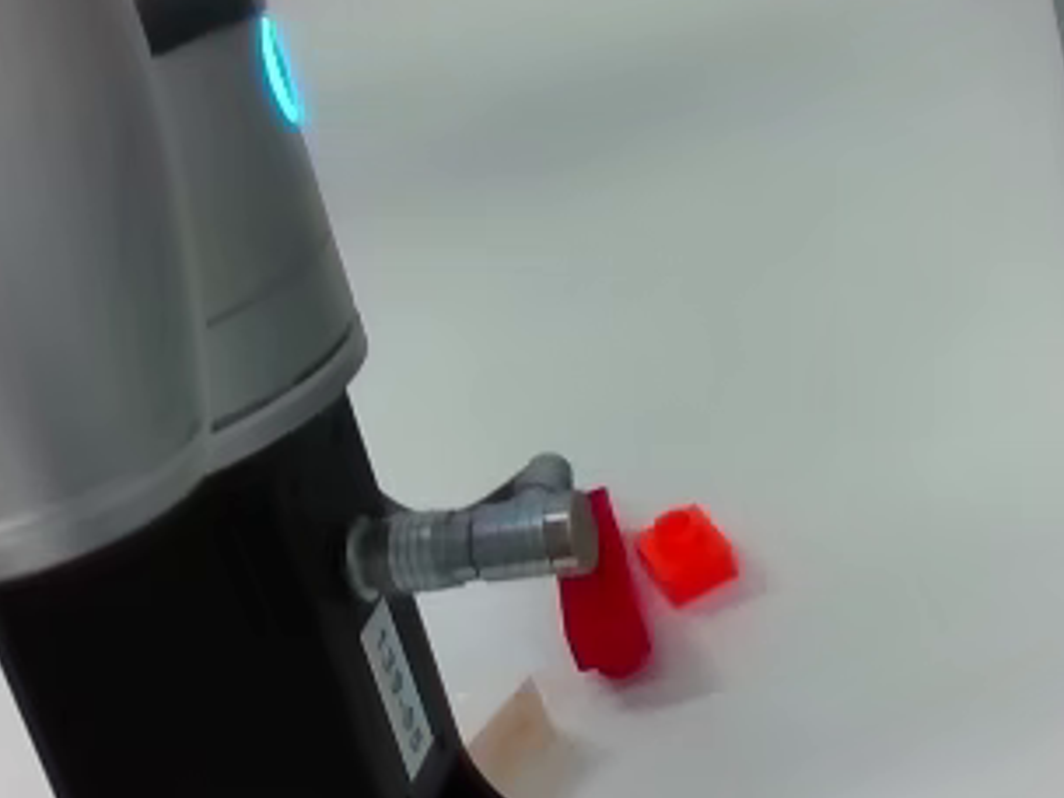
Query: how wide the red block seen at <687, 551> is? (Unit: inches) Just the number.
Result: 0.7
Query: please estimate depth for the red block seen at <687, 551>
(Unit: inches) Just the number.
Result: 16.8
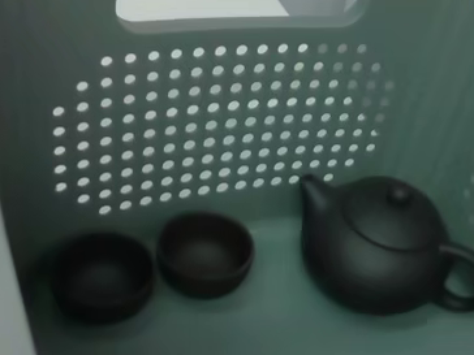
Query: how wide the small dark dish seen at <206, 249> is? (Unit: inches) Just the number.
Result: 1.8
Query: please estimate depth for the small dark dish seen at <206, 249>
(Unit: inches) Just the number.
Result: 15.7
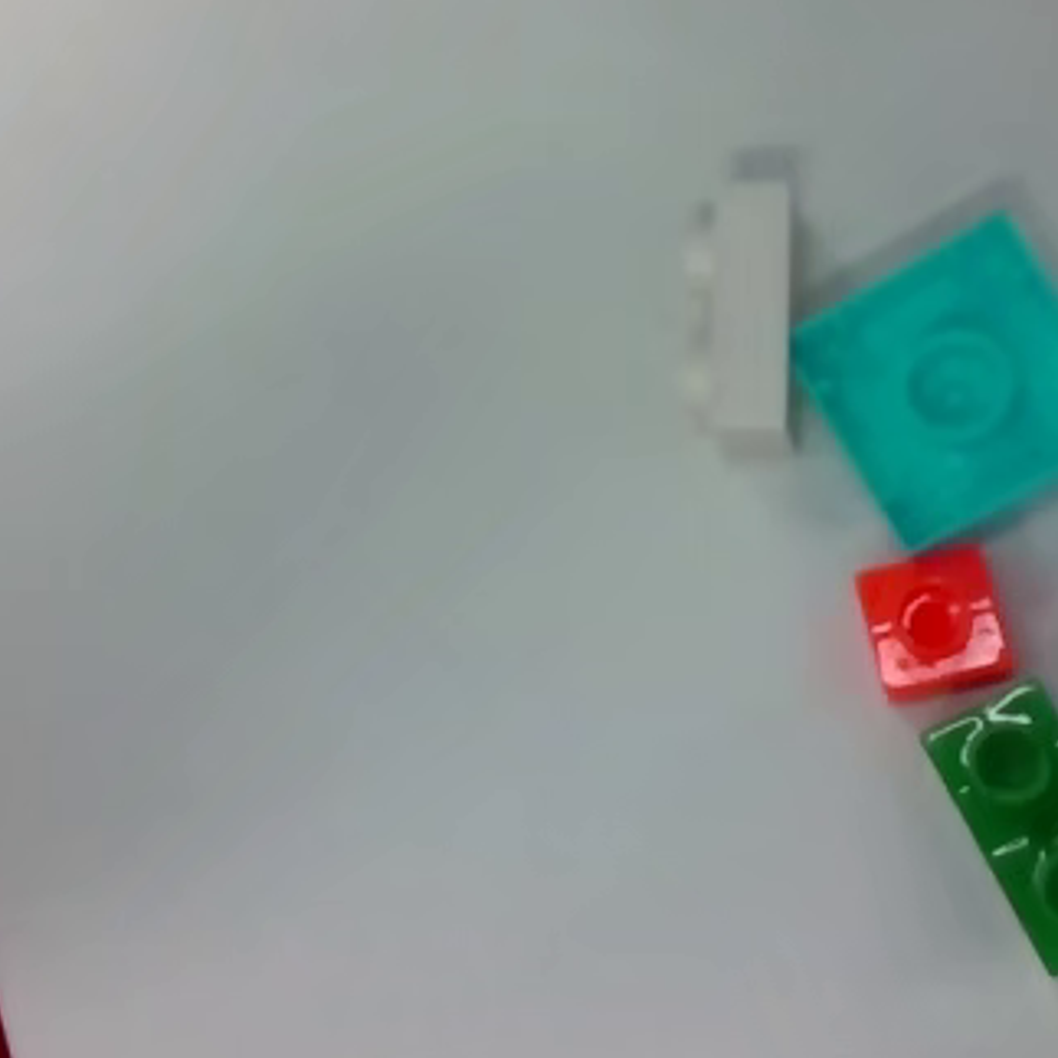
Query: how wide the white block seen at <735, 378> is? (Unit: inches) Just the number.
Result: 0.4
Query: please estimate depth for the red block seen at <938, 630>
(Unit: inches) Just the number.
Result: 9.3
